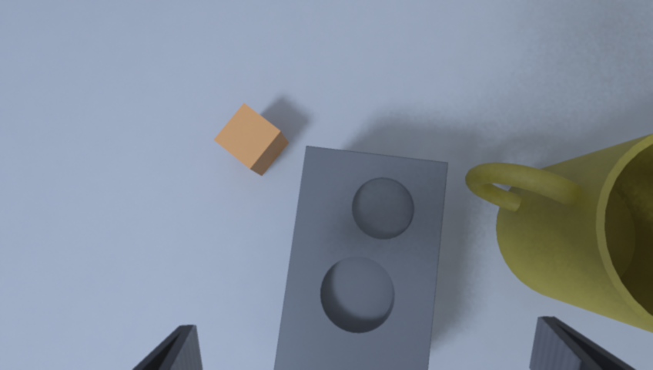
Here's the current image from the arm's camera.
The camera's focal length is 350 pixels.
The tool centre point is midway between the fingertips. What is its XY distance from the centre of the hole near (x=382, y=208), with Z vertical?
4.2 cm
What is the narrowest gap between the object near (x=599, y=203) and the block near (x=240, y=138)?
10.5 cm
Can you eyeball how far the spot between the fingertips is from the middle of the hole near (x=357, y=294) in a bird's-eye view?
0.3 cm
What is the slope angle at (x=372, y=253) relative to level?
0°
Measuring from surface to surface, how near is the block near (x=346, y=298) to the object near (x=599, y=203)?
1.6 cm
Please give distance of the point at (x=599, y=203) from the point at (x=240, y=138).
17.3 cm
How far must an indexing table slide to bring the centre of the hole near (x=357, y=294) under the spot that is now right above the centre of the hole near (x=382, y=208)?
3.9 cm
